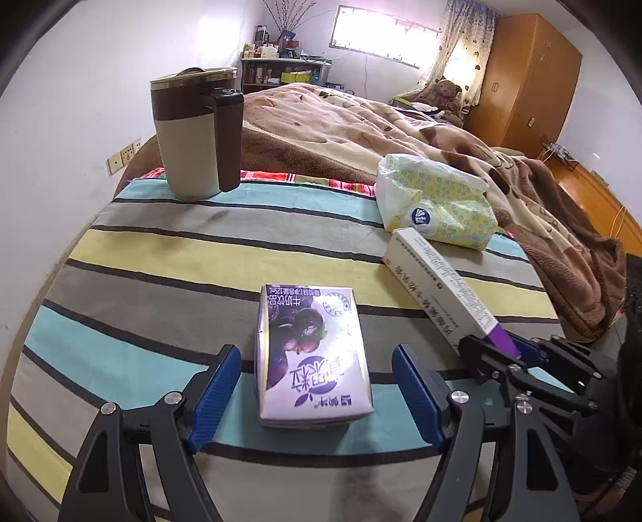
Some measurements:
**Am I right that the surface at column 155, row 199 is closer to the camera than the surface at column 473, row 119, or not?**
Yes.

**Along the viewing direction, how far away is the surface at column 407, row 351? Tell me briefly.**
Depth: 10.6 centimeters.

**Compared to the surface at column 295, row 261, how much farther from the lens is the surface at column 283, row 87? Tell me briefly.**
The surface at column 283, row 87 is 70.0 centimeters farther back.

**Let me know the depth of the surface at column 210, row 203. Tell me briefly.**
I'd estimate 22.2 centimeters.

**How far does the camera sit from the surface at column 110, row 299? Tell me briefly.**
The camera is 13.7 centimeters from the surface at column 110, row 299.

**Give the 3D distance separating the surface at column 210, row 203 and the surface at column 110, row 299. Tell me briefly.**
approx 13.4 centimeters

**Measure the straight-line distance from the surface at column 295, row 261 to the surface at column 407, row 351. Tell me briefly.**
It's about 11.4 centimeters.

